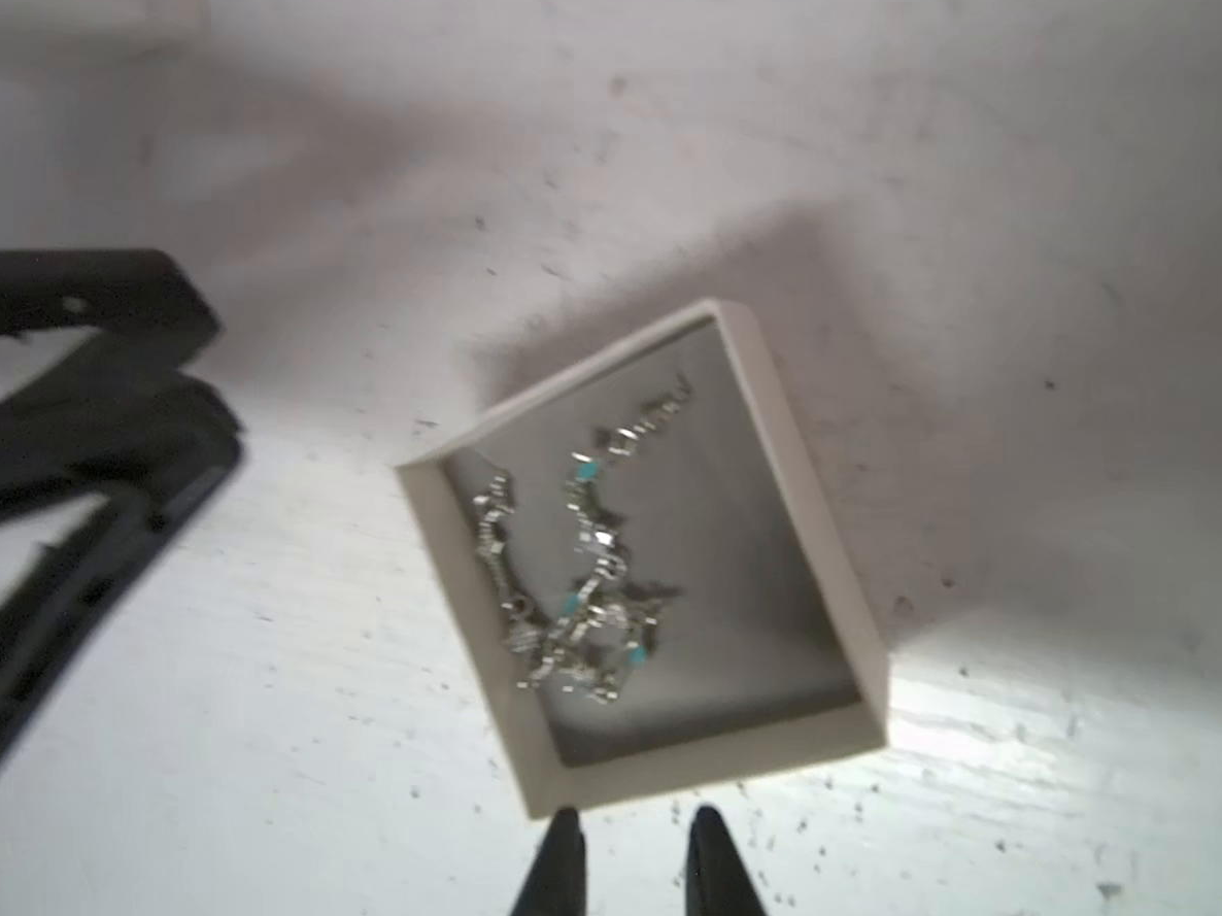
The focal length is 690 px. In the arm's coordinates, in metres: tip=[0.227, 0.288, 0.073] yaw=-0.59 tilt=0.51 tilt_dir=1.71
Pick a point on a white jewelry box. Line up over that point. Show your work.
White jewelry box: pixel (753, 535)
Going straight down, the gripper lands at: (712, 712)
Offset right in the picture ≈ 0.008 m
Offset up in the picture ≈ 0.033 m
Picture right, in the arm's axes = (cos(yaw), sin(yaw)) = (cos(-0.59), sin(-0.59)) = (0.831, -0.556)
Picture up, in the arm's axes = (-sin(yaw), cos(yaw)) = (0.556, 0.831)
Move = offset right * picture right + offset up * picture up = 0.008 * (0.831, -0.556) + 0.033 * (0.556, 0.831) = (0.025, 0.023) m
Goal = tip + move = (0.227, 0.288) + (0.025, 0.023) = (0.252, 0.311) m
Distance to move = sqrt(0.025^2 + 0.023^2) = 0.034 m
Lined up before the move (within 0.02 m)? 0.034 >= 0.02, so no
